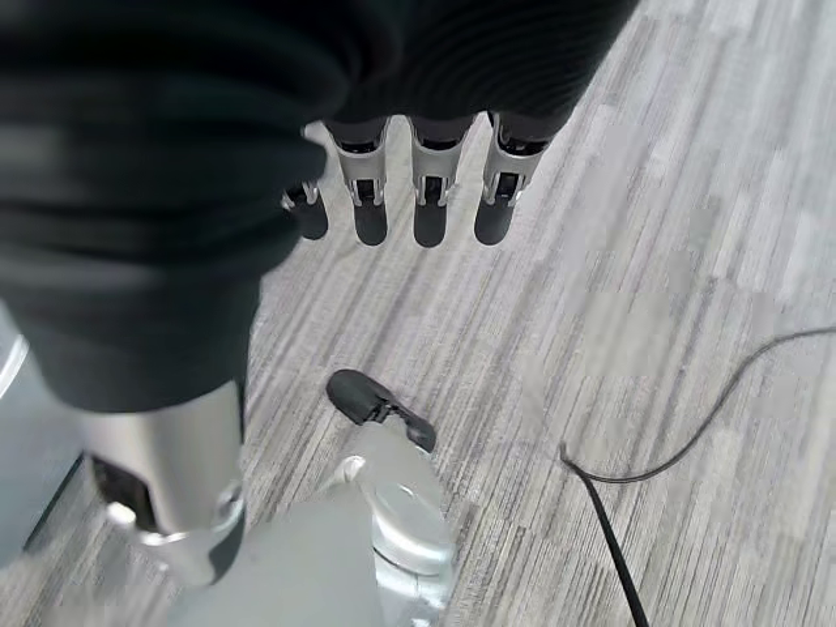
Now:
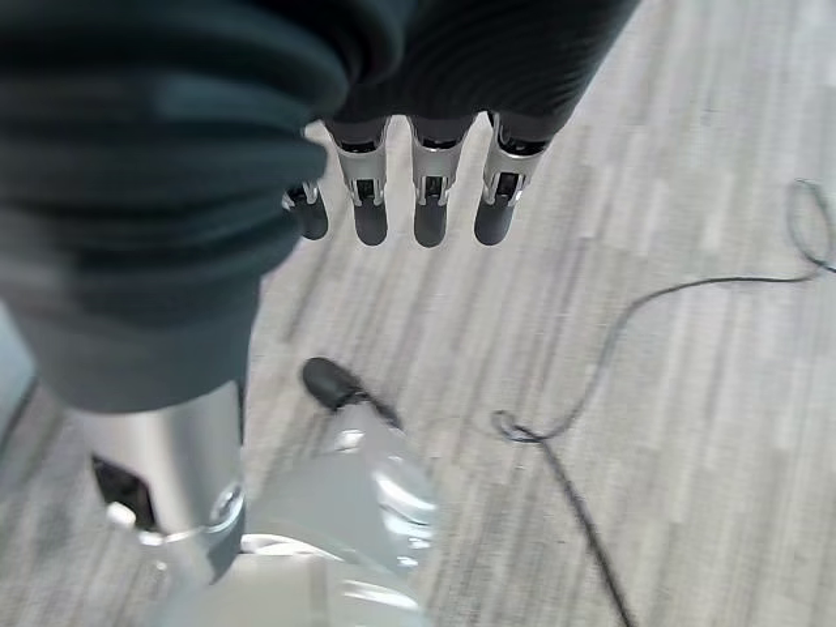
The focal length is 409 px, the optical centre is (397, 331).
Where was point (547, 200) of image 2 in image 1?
[667, 232]
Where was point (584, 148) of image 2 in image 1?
[712, 175]
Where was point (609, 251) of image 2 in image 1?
[742, 294]
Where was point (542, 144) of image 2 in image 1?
on the gripper
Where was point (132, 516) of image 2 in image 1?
on the gripper
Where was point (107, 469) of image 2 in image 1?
on the gripper
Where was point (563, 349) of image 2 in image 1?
[684, 405]
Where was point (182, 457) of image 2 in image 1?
on the gripper
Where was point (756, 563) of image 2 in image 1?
out of view
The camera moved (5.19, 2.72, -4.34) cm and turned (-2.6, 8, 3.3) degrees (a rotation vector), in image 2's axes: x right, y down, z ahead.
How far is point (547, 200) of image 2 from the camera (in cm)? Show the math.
Same point in image 1: (667, 232)
Lens distortion: small
With the camera's turn undone = (667, 232) rotated by (2.6, -8, -3.3) degrees = (588, 208)
Shift in x = 588 - 547 = 41 px
Pixels from centre = 588 - 397 = 191 px
Depth = (focal length * move right - pixels from centre * move ahead) / shift = (409 * 5.19 - 191 * (-4.34)) / 41 = (2122.71 - (-828.94)) / 41 = 2951.65 / 41 = 72.0 cm
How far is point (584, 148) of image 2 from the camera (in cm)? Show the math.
Same point in image 1: (712, 175)
Lens distortion: small
With the camera's turn undone = (712, 175) rotated by (2.6, -8, -3.3) degrees = (625, 153)
Shift in x = 625 - 584 = 41 px
Pixels from centre = 625 - 397 = 228 px
Depth = (focal length * move right - pixels from centre * move ahead) / shift = (409 * 5.19 - 228 * (-4.34)) / 41 = (2122.71 - (-989.52)) / 41 = 3112.23 / 41 = 75.9 cm
